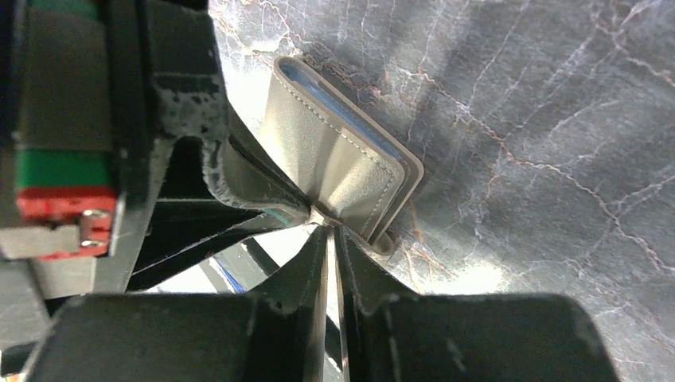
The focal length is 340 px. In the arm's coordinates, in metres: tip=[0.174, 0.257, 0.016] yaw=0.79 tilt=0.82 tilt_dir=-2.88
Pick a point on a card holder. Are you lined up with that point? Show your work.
Card holder: pixel (334, 164)
Spot straight below the gripper: (358, 215)
Offset right in the image ~ -0.005 m
Offset up in the image ~ 0.028 m
Image right, in the arm's axes = (cos(yaw), sin(yaw)) = (cos(0.79), sin(0.79)) = (0.704, 0.710)
Image up, in the arm's axes = (-sin(yaw), cos(yaw)) = (-0.710, 0.704)
Move = offset right * image right + offset up * image up = -0.005 * (0.704, 0.710) + 0.028 * (-0.710, 0.704) = (-0.023, 0.016) m
New position = tip + move = (0.174, 0.257) + (-0.023, 0.016) = (0.151, 0.273) m
Distance to move = sqrt((-0.023)**2 + 0.016**2) = 0.028 m
Lined up (within 0.02 m)? 0.028 >= 0.02, so no
